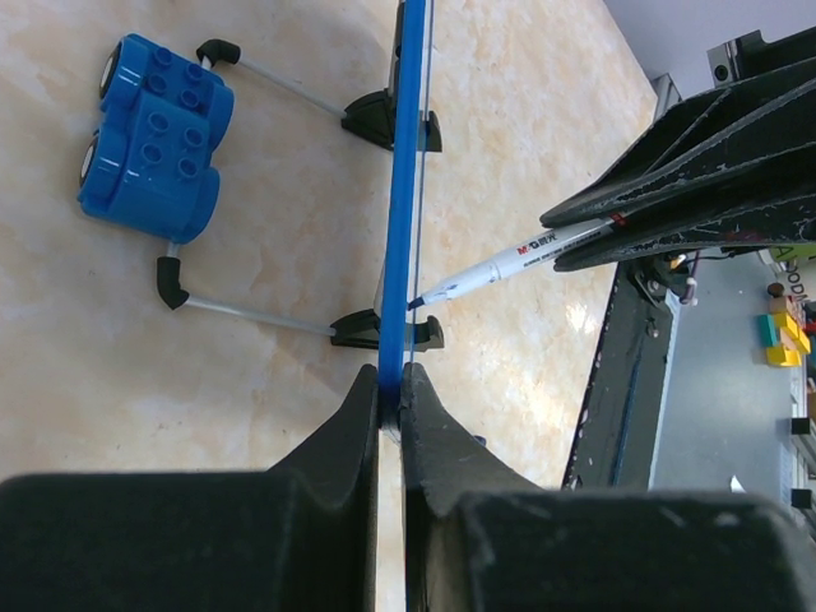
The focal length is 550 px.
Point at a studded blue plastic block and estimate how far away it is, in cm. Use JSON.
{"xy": [148, 177], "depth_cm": 23.5}
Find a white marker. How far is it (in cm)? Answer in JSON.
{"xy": [539, 249], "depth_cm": 20.0}
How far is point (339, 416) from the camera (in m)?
0.105
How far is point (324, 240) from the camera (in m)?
0.343
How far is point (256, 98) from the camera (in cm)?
33.0
